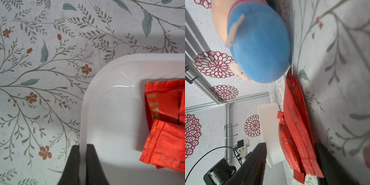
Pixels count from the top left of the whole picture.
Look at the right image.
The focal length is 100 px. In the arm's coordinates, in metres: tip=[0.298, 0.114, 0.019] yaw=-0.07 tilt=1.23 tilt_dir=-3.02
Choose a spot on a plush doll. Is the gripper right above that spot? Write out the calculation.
Plush doll: at (258, 48)
Where the gripper would land: (303, 144)
Gap right in the picture ≈ -0.062 m
Gap up in the picture ≈ 0.069 m
Picture right, in the arm's axes = (cos(yaw), sin(yaw)) = (cos(-0.07), sin(-0.07)) = (0.998, -0.070)
Picture up, in the arm's axes = (-sin(yaw), cos(yaw)) = (0.070, 0.998)
Move = gap right × picture right + gap up × picture up = -0.062 × (0.998, -0.070) + 0.069 × (0.070, 0.998) = (-0.057, 0.073) m
Goal = tip + move = (0.298, 0.114) + (-0.057, 0.073) = (0.241, 0.187) m
Length of the move = √((-0.057)² + 0.073²) = 0.093 m
Lined up (within 0.02 m)? 0.093 ≥ 0.02, so no
